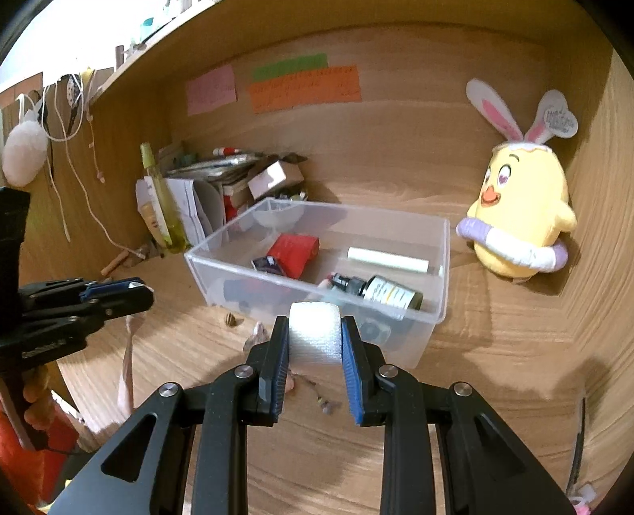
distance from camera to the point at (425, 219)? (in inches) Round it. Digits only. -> 11
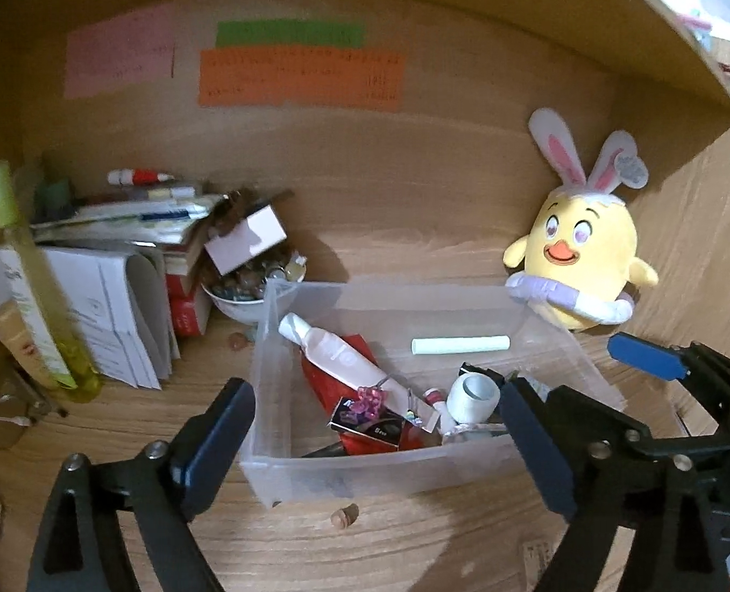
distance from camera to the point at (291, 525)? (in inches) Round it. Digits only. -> 7
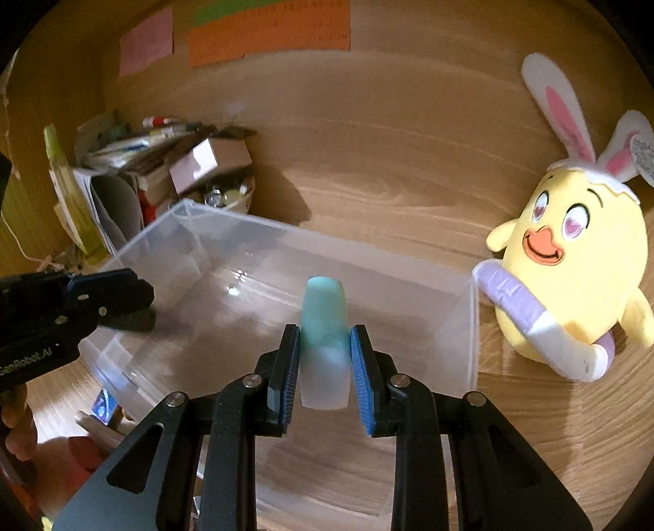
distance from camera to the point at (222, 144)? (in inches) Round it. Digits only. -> 9
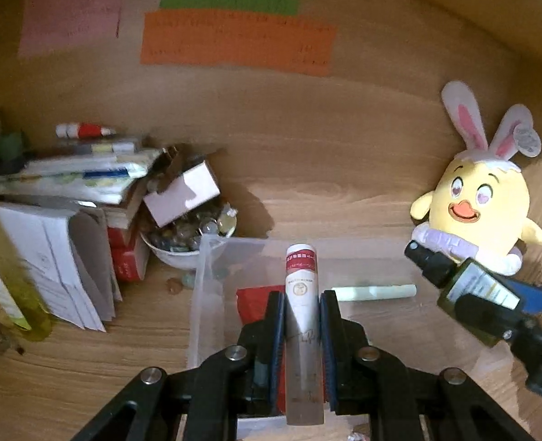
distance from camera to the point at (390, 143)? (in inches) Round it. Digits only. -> 14
